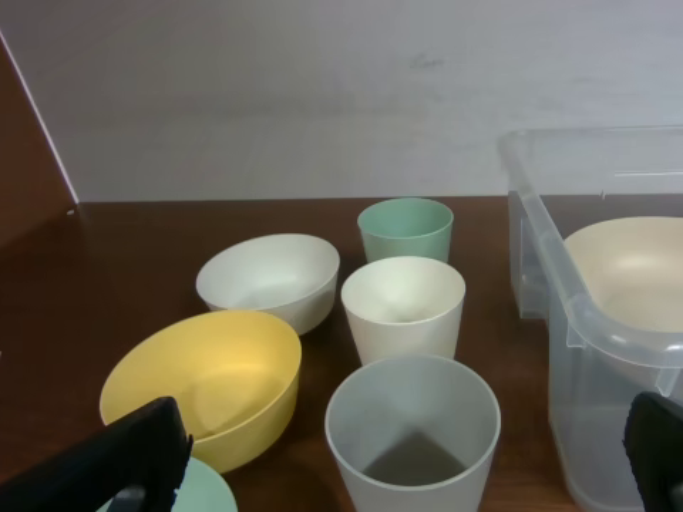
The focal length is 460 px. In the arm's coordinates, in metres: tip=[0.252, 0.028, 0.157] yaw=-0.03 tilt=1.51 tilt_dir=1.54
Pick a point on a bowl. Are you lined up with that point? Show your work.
Bowl: pixel (218, 361)
Where the gripper would land, going straight down: below the picture
Error right in the picture: about -0.151 m
Error up in the picture: about 0.192 m
Picture right, in the arm's axes = (cos(yaw), sin(yaw)) = (cos(-0.03), sin(-0.03)) = (1.000, -0.030)
Picture up, in the arm's axes = (-sin(yaw), cos(yaw)) = (0.030, 1.000)
Move = error right * picture right + error up * picture up = -0.151 * (1.000, -0.030) + 0.192 * (0.030, 1.000) = (-0.145, 0.197) m
Goal = tip + move = (0.252, 0.028) + (-0.145, 0.197) = (0.107, 0.225) m
Length of the move = sqrt((-0.145)^2 + 0.197^2) = 0.245 m
Lined up (within 0.02 m)? 0.245 >= 0.02, so no
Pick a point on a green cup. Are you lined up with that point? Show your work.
Green cup: pixel (404, 225)
Where the gripper would land, going straight down: below the picture
Error right in the picture: about -0.011 m
Error up in the picture: about 0.304 m
Picture right, in the arm's axes = (cos(yaw), sin(yaw)) = (cos(-0.03), sin(-0.03)) = (1.000, -0.030)
Picture up, in the arm's axes = (-sin(yaw), cos(yaw)) = (0.030, 1.000)
Move = error right * picture right + error up * picture up = -0.011 * (1.000, -0.030) + 0.304 * (0.030, 1.000) = (-0.002, 0.304) m
Goal = tip + move = (0.252, 0.028) + (-0.002, 0.304) = (0.250, 0.332) m
Length of the move = sqrt((-0.002)^2 + 0.304^2) = 0.304 m
Lined up (within 0.02 m)? 0.304 >= 0.02, so no
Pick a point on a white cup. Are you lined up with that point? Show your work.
White cup: pixel (401, 293)
Where the gripper would land, going straight down: below the picture
Error right in the picture: about -0.012 m
Error up in the picture: about 0.208 m
Picture right, in the arm's axes = (cos(yaw), sin(yaw)) = (cos(-0.03), sin(-0.03)) = (1.000, -0.030)
Picture up, in the arm's axes = (-sin(yaw), cos(yaw)) = (0.030, 1.000)
Move = error right * picture right + error up * picture up = -0.012 * (1.000, -0.030) + 0.208 * (0.030, 1.000) = (-0.006, 0.208) m
Goal = tip + move = (0.252, 0.028) + (-0.006, 0.208) = (0.246, 0.236) m
Length of the move = sqrt((-0.006)^2 + 0.208^2) = 0.208 m
Lined up (within 0.02 m)? 0.208 >= 0.02, so no
